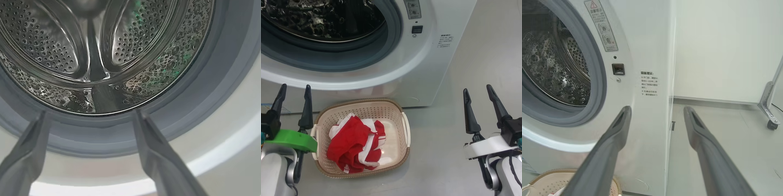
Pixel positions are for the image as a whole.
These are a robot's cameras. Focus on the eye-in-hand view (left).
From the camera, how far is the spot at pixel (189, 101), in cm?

Roughly 29.0 centimetres from the viewpoint.

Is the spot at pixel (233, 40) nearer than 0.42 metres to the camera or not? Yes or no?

Yes

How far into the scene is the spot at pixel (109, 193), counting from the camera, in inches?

It's 13.0 inches away.

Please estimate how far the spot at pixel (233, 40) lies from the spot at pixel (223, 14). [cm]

I get 3.2 centimetres.

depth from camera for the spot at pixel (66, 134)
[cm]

27.5 centimetres.

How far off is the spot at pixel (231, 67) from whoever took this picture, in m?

0.255 metres or so.

